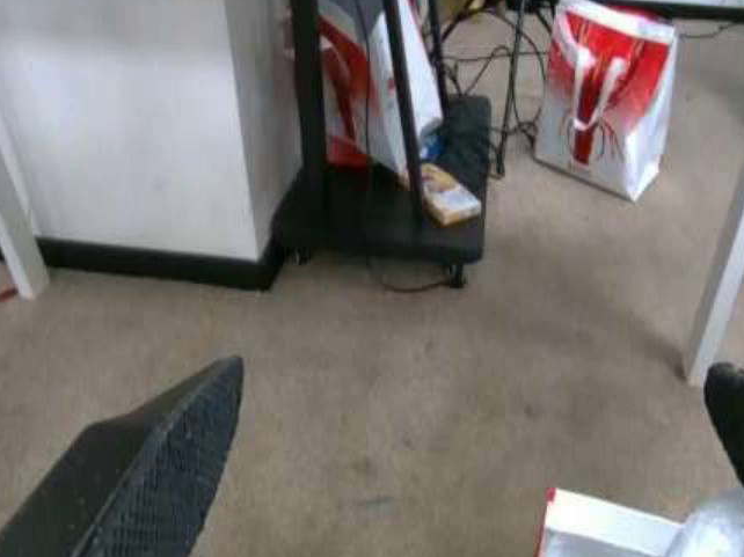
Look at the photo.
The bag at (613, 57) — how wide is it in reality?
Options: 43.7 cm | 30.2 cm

30.2 cm

